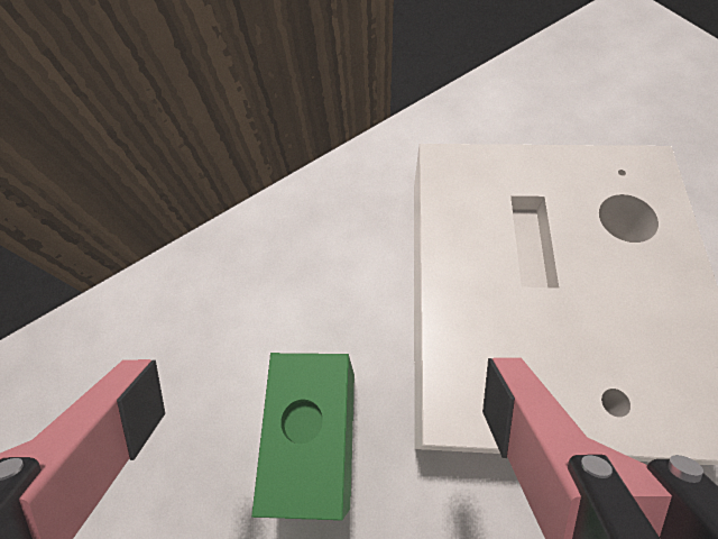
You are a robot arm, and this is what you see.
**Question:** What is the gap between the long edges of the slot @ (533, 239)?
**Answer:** 1.8cm

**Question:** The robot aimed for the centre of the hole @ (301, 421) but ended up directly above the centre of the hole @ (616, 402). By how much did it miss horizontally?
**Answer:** 13.8cm

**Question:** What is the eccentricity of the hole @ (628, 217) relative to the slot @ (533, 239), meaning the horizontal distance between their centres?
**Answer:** 5.3cm

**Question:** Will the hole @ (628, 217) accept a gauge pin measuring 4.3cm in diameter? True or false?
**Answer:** False

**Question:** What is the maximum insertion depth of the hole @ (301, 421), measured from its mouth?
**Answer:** 0.8cm

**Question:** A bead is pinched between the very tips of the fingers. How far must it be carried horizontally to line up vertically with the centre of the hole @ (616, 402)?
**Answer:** 11.9cm

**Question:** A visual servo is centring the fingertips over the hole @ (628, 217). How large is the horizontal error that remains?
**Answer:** 18.0cm

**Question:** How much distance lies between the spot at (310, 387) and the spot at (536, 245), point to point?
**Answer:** 14.5cm

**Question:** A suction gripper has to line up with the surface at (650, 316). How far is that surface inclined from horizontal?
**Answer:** 0°

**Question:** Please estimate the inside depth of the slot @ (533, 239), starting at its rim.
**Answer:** 1.3cm

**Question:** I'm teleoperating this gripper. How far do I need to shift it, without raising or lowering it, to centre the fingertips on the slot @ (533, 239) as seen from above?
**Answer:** 13.2cm

